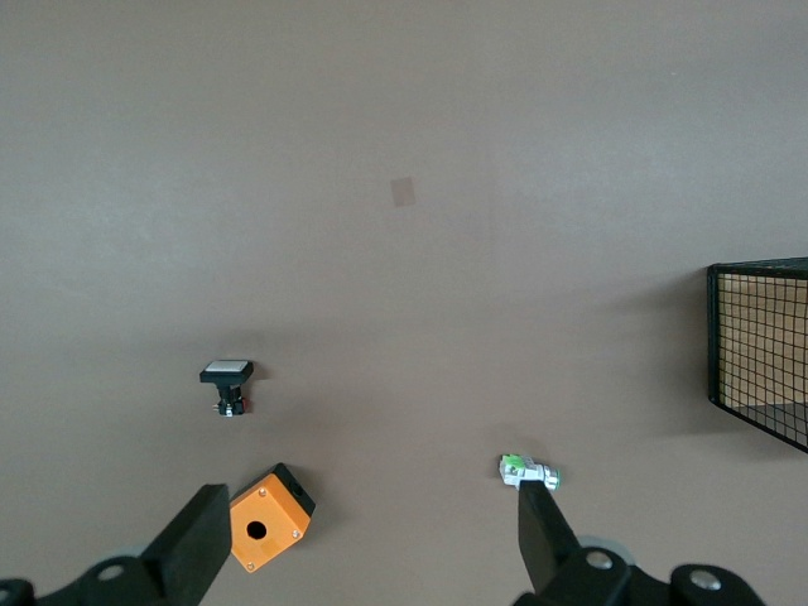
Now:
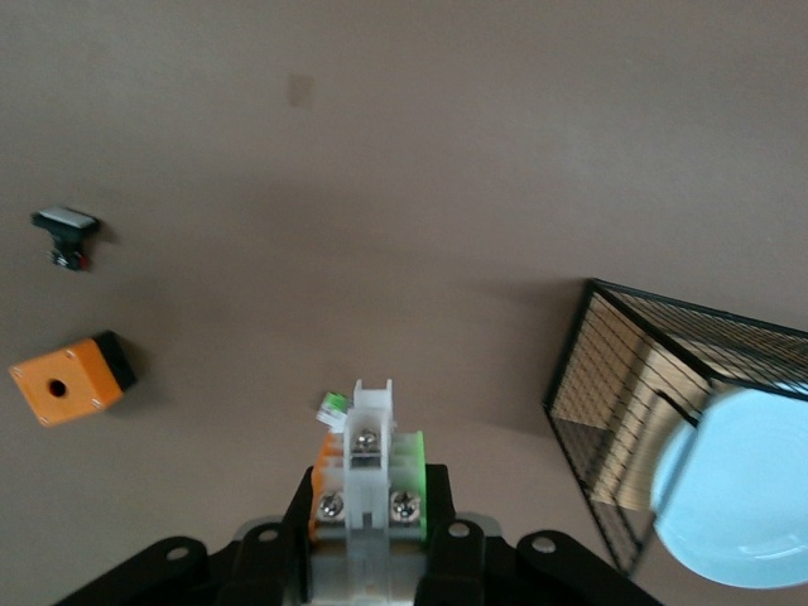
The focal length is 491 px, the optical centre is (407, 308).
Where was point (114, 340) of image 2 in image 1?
[286, 470]
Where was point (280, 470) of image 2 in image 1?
[475, 552]
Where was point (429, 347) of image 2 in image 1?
[584, 379]
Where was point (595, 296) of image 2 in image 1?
[726, 277]
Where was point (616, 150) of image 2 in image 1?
[691, 148]
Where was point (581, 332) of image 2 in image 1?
[722, 314]
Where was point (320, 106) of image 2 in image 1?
[422, 198]
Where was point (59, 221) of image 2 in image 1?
[222, 371]
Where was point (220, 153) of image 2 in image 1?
[345, 266]
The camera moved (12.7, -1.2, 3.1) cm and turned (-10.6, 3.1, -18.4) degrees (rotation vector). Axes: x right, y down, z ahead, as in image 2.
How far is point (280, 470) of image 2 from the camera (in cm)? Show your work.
In image 1: (475, 552)
Lens distortion: small
Corrected for the turn = (475, 552) rotated by (10.6, -3.1, 18.4) degrees = (384, 452)
Shift in x = 384 - 280 = 104 px
Pixels from centre = 384 - 407 = -23 px
Depth = (focal length × move right - pixels from centre × move ahead) / shift = (491 × 12.7 - (-23) × 3.1) / 104 = (6235.7 - (-71.3)) / 104 = 6307 / 104 = 60.6 cm
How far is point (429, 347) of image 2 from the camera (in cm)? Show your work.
In image 1: (584, 379)
Lens distortion: small
Corrected for the turn = (584, 379) rotated by (10.6, -3.1, 18.4) degrees = (536, 335)
Shift in x = 536 - 429 = 107 px
Pixels from centre = 536 - 407 = 129 px
Depth = (focal length × move right - pixels from centre × move ahead) / shift = (491 × 12.7 - 129 × 3.1) / 107 = (6235.7 - 399.9) / 107 = 5835.8 / 107 = 54.5 cm
